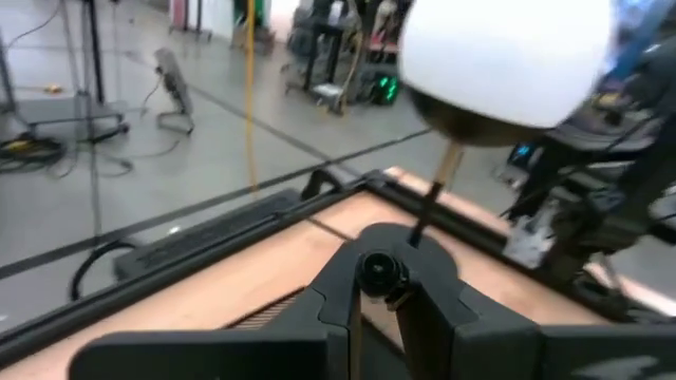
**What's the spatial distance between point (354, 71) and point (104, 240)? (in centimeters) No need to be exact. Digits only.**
395

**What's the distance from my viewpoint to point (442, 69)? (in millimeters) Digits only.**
320

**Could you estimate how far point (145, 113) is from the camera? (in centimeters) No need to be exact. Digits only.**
300

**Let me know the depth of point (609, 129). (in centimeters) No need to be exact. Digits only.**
100

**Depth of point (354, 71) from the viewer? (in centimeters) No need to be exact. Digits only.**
478

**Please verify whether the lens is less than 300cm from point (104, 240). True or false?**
True.

